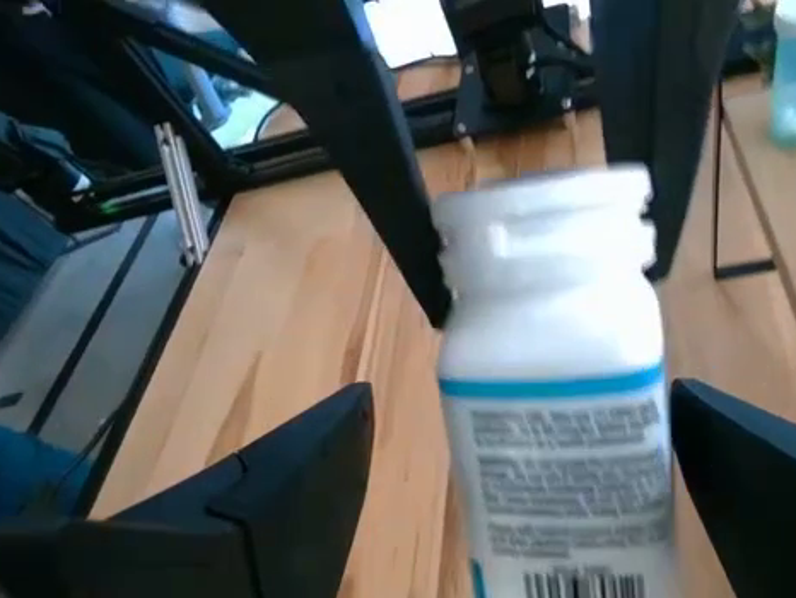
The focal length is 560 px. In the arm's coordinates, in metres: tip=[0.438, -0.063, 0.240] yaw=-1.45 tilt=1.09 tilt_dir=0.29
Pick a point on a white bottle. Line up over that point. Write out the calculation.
White bottle: at (552, 356)
Going straight down, the gripper lands at: (530, 403)
Error right in the picture: about 0.010 m
Error up in the picture: about -0.012 m (measured parallel to the ground, though from here the point appears above the landing spot)
Picture right, in the arm's axes = (cos(yaw), sin(yaw)) = (cos(-1.45), sin(-1.45)) = (0.121, -0.993)
Picture up, in the arm's axes = (-sin(yaw), cos(yaw)) = (0.993, 0.121)
Move = error right * picture right + error up * picture up = 0.010 * (0.121, -0.993) + (-0.012) * (0.993, 0.121) = (-0.011, -0.011) m
Target = tip + move = (0.438, -0.063) + (-0.011, -0.011) = (0.427, -0.074) m
Distance to move = sqrt((-0.011)^2 + (-0.011)^2) = 0.016 m
Already lined up (within 0.02 m)? 0.016 < 0.02, so yes
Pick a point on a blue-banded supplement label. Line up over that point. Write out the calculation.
Blue-banded supplement label: at (559, 441)
Going straight down, the gripper lands at: (530, 403)
Error right in the picture: about 0.009 m
Error up in the picture: about -0.020 m
Picture right, in the arm's axes = (cos(yaw), sin(yaw)) = (cos(-1.45), sin(-1.45)) = (0.121, -0.993)
Picture up, in the arm's axes = (-sin(yaw), cos(yaw)) = (0.993, 0.121)
Move = error right * picture right + error up * picture up = 0.009 * (0.121, -0.993) + (-0.020) * (0.993, 0.121) = (-0.019, -0.011) m
Target = tip + move = (0.438, -0.063) + (-0.019, -0.011) = (0.419, -0.074) m
Distance to move = sqrt((-0.019)^2 + (-0.011)^2) = 0.022 m
Already lined up (within 0.02 m)? 0.022 >= 0.02, so no
